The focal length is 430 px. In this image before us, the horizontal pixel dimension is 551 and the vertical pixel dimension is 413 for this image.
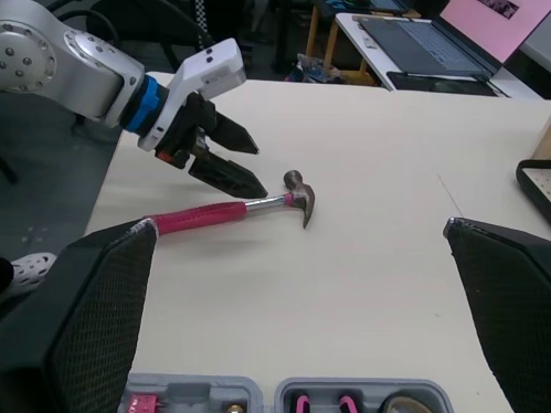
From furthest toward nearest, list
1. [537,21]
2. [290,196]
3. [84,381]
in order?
1. [537,21]
2. [290,196]
3. [84,381]

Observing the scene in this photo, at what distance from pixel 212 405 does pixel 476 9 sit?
1.264 metres

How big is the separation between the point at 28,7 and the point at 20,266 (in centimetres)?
95.0

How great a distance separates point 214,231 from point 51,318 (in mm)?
350

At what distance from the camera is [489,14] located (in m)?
1.114

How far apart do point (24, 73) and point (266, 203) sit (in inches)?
9.37

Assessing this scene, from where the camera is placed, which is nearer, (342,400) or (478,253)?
(478,253)

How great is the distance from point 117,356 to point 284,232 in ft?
1.122

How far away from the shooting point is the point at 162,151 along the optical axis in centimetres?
37.4

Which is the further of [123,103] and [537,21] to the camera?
[537,21]

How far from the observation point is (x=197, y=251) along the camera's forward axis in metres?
0.386

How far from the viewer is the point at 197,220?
1.326ft

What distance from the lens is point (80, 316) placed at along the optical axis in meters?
0.063

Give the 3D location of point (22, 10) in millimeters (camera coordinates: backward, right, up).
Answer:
(-308, -185, 143)

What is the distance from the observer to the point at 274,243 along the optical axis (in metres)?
0.404

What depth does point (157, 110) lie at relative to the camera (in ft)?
1.207

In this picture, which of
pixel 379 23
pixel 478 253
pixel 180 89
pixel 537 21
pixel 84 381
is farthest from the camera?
pixel 379 23

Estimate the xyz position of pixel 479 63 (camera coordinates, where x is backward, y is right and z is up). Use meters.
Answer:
(-1.072, 0.512, 0.358)

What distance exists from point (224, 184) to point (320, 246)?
0.107m

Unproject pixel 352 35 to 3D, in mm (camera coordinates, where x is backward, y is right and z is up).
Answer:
(-1185, 214, 472)

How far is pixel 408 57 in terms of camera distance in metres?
1.085

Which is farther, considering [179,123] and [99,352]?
[179,123]

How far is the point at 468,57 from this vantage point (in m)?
1.113
